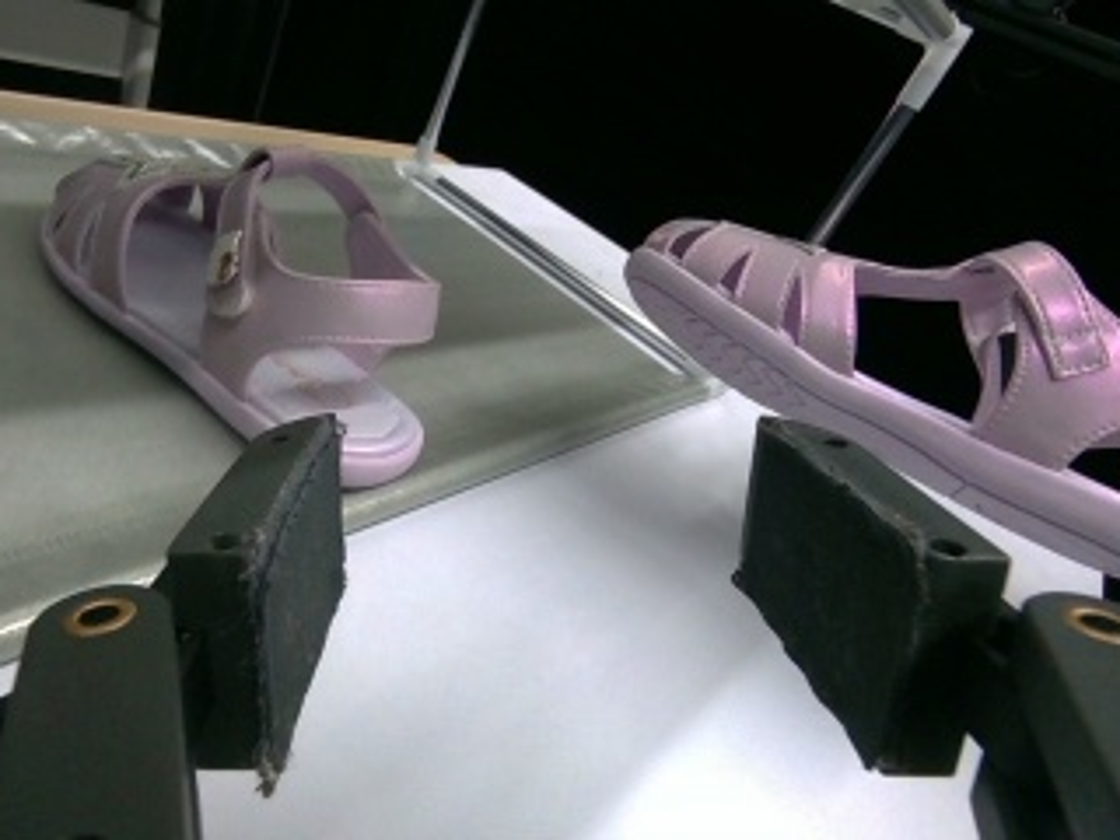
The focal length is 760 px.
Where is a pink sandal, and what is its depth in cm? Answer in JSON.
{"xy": [274, 337], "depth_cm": 20.3}
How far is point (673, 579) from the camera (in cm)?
26.4
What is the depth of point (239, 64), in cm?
158.7
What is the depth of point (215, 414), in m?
0.234
